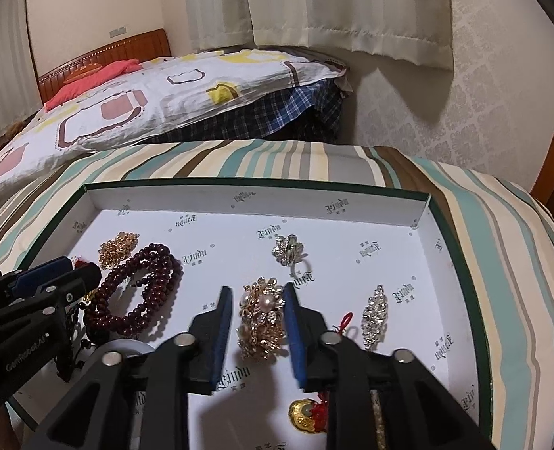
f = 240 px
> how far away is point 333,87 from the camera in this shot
approx. 0.729 m
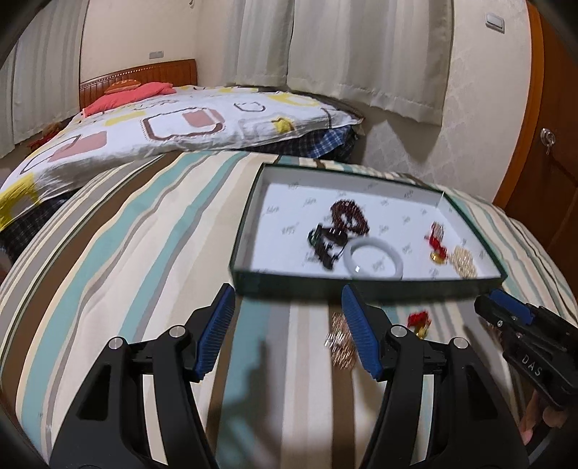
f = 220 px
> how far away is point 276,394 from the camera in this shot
approx. 0.122 m
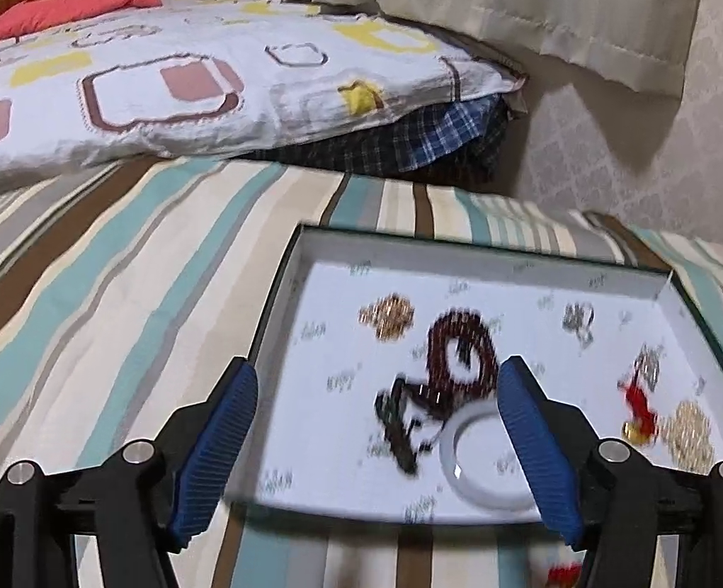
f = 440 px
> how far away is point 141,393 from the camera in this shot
approx. 0.231 m
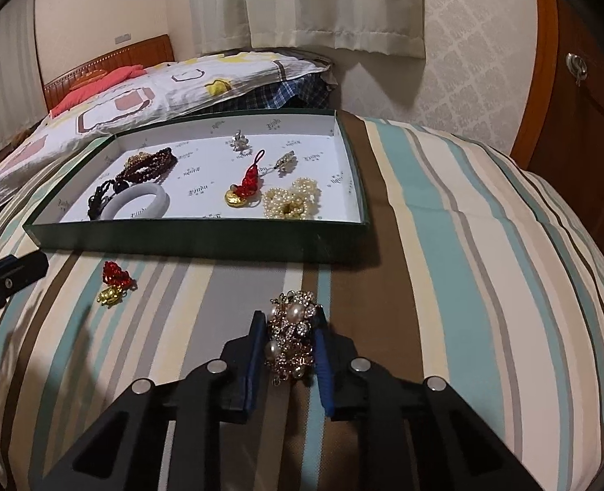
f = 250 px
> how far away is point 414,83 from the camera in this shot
approx. 0.631 m
